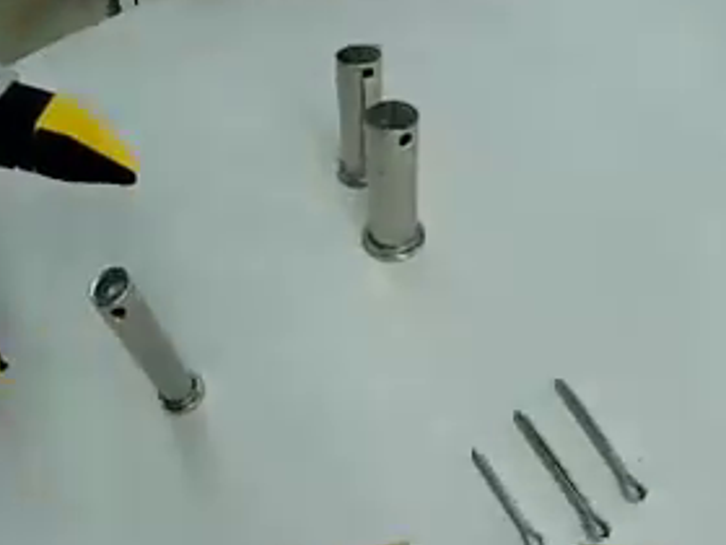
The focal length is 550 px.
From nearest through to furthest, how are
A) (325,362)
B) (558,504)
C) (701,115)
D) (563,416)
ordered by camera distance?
(558,504)
(563,416)
(325,362)
(701,115)

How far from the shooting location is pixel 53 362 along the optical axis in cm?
20.3

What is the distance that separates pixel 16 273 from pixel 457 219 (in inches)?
8.63

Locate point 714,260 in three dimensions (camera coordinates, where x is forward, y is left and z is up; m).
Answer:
(0.215, -0.160, 0.007)

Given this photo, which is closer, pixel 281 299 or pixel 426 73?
pixel 281 299

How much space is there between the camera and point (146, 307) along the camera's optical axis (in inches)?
6.00

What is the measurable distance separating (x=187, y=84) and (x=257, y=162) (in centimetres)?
11.1

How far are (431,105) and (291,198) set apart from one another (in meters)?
0.10

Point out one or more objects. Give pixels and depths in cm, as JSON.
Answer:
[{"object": "cotter pins", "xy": [558, 476], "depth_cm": 15.9}]

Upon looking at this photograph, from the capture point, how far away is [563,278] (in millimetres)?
213

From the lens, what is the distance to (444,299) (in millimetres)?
210

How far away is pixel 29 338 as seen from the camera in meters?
0.21

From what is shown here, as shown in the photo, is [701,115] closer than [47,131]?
No

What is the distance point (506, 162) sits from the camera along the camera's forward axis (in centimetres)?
26.3

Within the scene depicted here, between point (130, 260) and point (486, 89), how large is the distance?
21.8cm

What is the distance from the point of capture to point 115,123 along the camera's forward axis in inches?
12.35

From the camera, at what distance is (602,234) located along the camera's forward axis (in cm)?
22.8

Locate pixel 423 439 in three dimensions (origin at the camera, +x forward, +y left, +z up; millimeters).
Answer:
(174, -19, -55)
